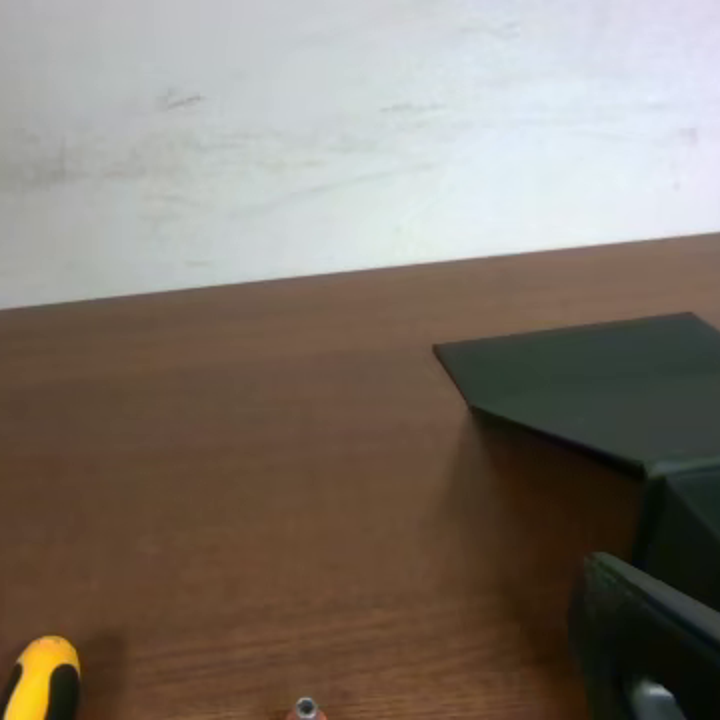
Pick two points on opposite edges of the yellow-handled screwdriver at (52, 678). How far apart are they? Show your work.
Real span ≈ 2.4 cm
Opposite edges: (13, 678), (79, 678)
Apparent span = 79 - 13 = 66 px
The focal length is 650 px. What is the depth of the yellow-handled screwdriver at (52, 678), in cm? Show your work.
Depth = focal length × real span / apparent span = 650 × 2.4 / 66 = 23.6 cm
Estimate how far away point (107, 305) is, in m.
0.619
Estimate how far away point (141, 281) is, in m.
0.633
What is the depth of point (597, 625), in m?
0.088
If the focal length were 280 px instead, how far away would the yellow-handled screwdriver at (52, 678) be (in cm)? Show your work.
Depth = focal length × real span / apparent span = 280 × 2.4 / 66 = 10.2 cm
